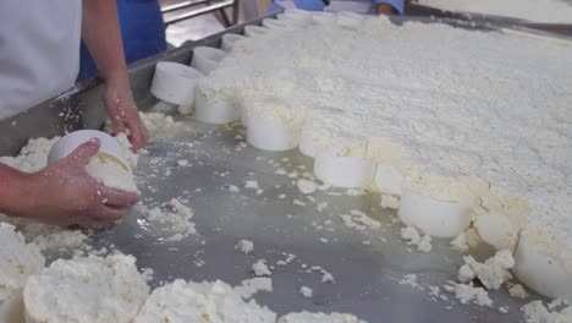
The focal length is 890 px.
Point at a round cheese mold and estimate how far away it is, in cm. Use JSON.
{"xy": [100, 162], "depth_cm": 115.6}
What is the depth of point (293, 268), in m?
1.115
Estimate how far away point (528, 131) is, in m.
1.372
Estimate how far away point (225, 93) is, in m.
1.470
